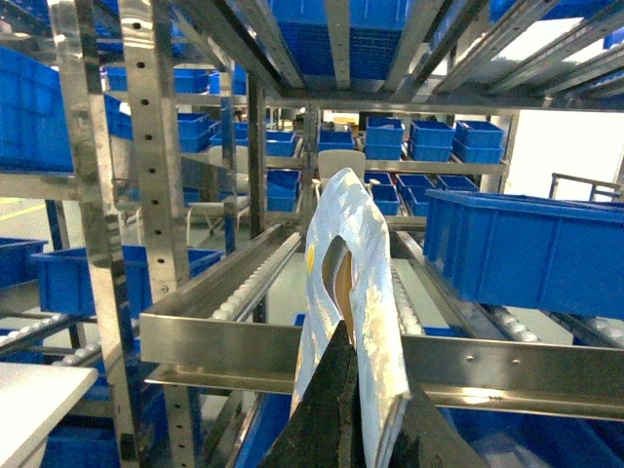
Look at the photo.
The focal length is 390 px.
- Which has the larger depth value, the spot at pixel (530, 98) or the spot at pixel (467, 380)?
- the spot at pixel (530, 98)
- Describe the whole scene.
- A dark gripper holds up a pale, shiny item with an opening in its middle. Behind it are metal racks with perforated uprights and rows of small white rollers. Many blue plastic bins sit on the racks and further back.
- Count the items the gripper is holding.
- The gripper is holding one item.
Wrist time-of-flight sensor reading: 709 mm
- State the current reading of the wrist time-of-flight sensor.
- 709 mm
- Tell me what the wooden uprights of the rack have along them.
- The uprights are metal, not wooden; they have holes along them.
- i need the depth for the conveyor at (249, 278)
Round it.
- 34in
